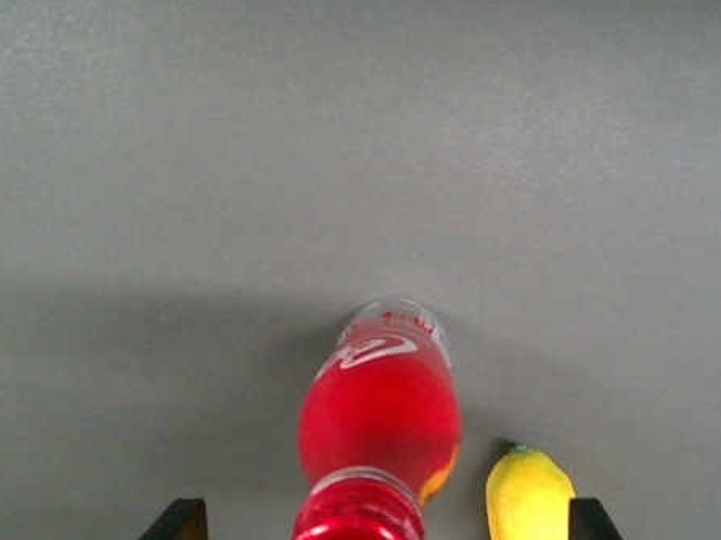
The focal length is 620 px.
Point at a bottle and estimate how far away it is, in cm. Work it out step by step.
Pixel: (382, 419)
Endpoints: (300, 457), (450, 469)
Apparent span = sqrt((450 - 300)^2 + (469 - 457)^2) = 150 px
Actual span: about 3.9 cm
Distance = focal length * actual span / apparent span = 620 * 3.9 / 150 = 16.1 cm
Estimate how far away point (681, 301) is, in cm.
29.1
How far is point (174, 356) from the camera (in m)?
0.292
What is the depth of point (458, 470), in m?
0.303
